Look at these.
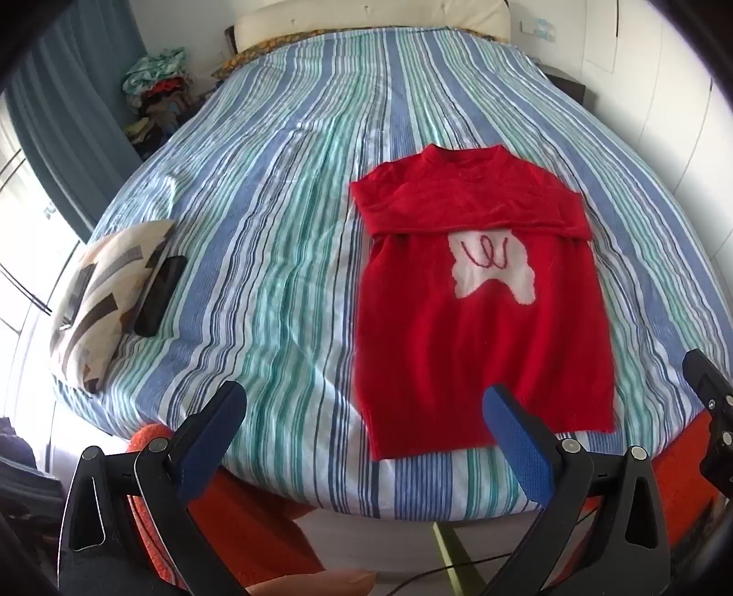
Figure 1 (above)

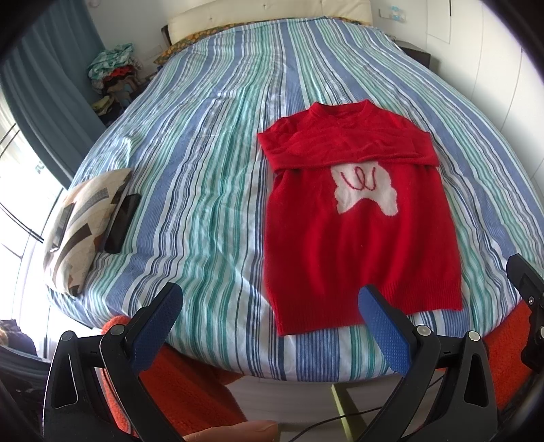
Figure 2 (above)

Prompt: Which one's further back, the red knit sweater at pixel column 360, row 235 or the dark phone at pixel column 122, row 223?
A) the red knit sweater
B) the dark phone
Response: B)

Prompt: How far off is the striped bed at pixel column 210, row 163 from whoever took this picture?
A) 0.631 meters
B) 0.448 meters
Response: B)

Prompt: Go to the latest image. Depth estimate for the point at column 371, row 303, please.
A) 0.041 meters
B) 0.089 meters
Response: B)

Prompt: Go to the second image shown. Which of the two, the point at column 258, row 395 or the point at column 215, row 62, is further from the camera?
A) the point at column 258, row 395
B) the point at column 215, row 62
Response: B)

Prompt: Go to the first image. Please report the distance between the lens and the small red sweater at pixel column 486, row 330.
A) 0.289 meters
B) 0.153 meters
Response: A)

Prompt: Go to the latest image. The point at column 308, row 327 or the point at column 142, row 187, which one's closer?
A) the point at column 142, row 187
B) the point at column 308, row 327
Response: B)

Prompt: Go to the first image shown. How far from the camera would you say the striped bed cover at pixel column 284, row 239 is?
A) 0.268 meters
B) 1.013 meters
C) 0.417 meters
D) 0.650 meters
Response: C)

